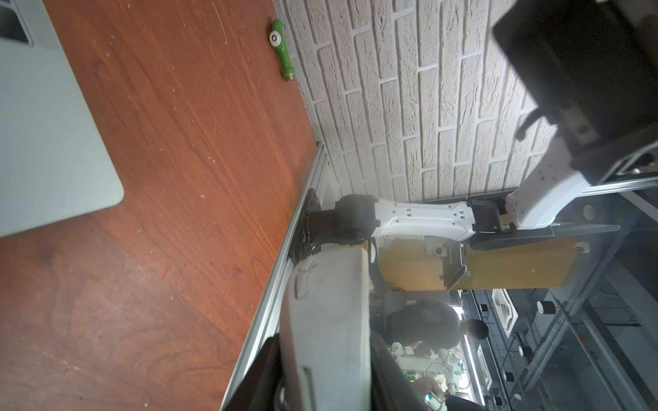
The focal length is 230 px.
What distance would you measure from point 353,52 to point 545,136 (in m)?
0.524

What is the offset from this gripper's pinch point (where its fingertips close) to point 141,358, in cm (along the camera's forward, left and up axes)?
(8.2, 14.1, -5.5)

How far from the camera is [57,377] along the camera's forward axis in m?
0.135

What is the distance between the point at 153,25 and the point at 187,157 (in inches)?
4.57

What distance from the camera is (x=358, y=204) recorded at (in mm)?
443

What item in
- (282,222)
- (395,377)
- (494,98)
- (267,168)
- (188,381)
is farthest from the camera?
(494,98)

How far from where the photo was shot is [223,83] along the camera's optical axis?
303 mm

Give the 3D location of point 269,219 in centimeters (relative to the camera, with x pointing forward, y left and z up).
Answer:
(37.3, 8.8, -1.1)

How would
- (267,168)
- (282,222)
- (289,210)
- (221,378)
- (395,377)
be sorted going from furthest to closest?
(289,210), (282,222), (267,168), (221,378), (395,377)

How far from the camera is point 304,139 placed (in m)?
0.555

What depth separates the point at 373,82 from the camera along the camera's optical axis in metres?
0.573

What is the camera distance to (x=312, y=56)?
55.9 cm

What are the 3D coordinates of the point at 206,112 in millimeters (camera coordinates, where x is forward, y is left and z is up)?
(269, 137, 108)

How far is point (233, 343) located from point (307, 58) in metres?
0.578

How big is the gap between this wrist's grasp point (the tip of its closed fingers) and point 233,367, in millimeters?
231

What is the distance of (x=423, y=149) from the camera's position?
657 mm

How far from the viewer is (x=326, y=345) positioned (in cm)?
6.7

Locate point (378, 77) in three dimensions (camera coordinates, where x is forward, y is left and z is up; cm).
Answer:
(56.6, -13.4, 30.8)

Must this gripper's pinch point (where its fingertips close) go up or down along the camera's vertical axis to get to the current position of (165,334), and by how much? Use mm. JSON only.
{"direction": "down", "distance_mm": 47}

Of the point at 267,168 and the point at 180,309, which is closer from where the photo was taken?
the point at 180,309

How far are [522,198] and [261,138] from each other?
17.52 inches

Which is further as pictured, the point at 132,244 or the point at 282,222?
the point at 282,222

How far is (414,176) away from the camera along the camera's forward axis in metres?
0.715

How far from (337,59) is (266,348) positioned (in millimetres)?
615

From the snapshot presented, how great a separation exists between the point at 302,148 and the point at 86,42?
15.39 inches

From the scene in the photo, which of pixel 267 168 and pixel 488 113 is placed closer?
pixel 267 168

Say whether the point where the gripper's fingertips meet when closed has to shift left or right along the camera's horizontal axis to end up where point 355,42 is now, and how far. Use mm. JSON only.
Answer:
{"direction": "right", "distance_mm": 73}
